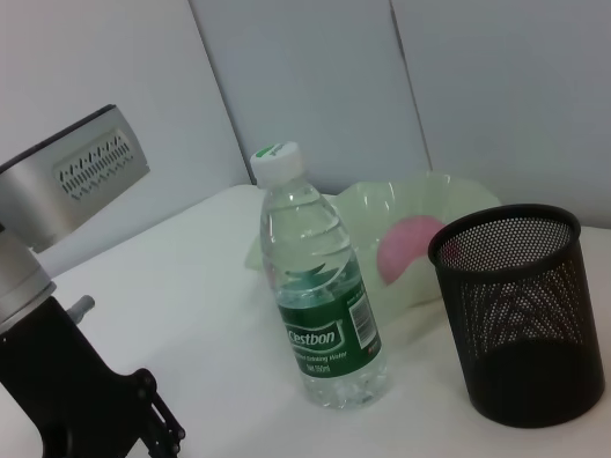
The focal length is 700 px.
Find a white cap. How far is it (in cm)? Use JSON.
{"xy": [277, 163], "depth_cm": 41.7}
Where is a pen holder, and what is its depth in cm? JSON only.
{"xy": [536, 272], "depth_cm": 36.3}
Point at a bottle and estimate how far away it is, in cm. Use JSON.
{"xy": [310, 261], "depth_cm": 43.5}
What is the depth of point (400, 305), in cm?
54.3
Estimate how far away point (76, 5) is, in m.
0.88
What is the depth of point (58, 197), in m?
0.33
